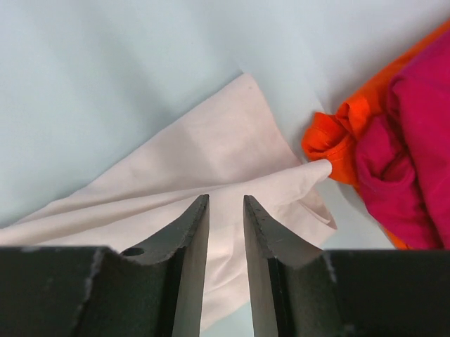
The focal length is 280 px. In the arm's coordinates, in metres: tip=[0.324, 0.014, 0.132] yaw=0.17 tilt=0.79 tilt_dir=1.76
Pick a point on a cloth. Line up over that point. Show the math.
Cloth: pixel (226, 151)
Spot straight below the gripper: (229, 176)
Gap right in the image ≈ -0.004 m
Gap up in the image ≈ 0.024 m
Image right, in the arm's axes = (cos(yaw), sin(yaw)) = (cos(0.17), sin(0.17)) = (0.986, 0.169)
Image up, in the arm's axes = (-sin(yaw), cos(yaw)) = (-0.169, 0.986)
Move = gap right × image right + gap up × image up = -0.004 × (0.986, 0.169) + 0.024 × (-0.169, 0.986) = (-0.008, 0.023) m
New position = tip + move = (0.324, 0.014) + (-0.008, 0.023) = (0.316, 0.037) m
Length of the move = √((-0.008)² + 0.023²) = 0.024 m
Lined up before moving (within 0.02 m)? 0.024 ≥ 0.02, so no
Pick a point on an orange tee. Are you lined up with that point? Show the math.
Orange tee: pixel (330, 140)
Spot straight below the gripper: (229, 176)
Gap right in the image ≈ 0.089 m
Gap up in the image ≈ 0.034 m
Image right, in the arm's axes = (cos(yaw), sin(yaw)) = (cos(0.17), sin(0.17)) = (0.986, 0.169)
Image up, in the arm's axes = (-sin(yaw), cos(yaw)) = (-0.169, 0.986)
Move = gap right × image right + gap up × image up = 0.089 × (0.986, 0.169) + 0.034 × (-0.169, 0.986) = (0.082, 0.049) m
New position = tip + move = (0.324, 0.014) + (0.082, 0.049) = (0.406, 0.063) m
Length of the move = √(0.082² + 0.049²) = 0.096 m
Lined up (within 0.02 m)? 0.096 ≥ 0.02, so no
